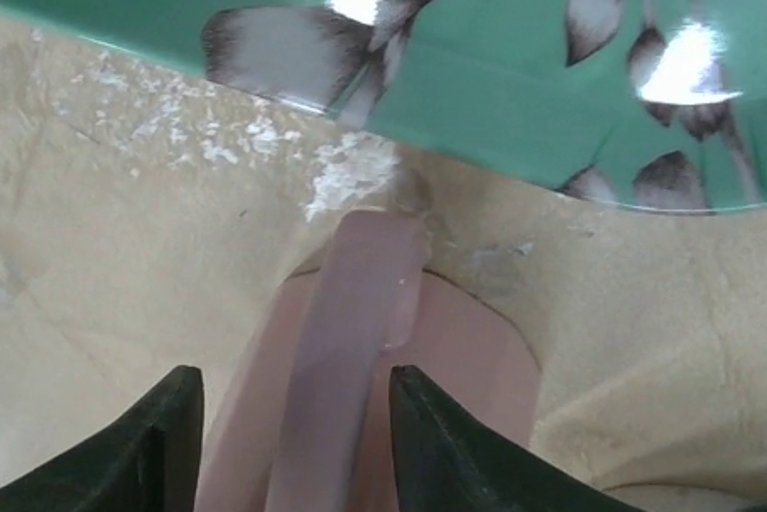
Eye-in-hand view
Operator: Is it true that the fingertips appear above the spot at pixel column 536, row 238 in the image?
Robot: no
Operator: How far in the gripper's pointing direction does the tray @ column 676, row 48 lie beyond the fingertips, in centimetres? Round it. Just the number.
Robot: 3
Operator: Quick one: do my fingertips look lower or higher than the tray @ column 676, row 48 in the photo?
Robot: lower
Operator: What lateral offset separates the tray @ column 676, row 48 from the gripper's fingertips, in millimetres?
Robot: right by 65
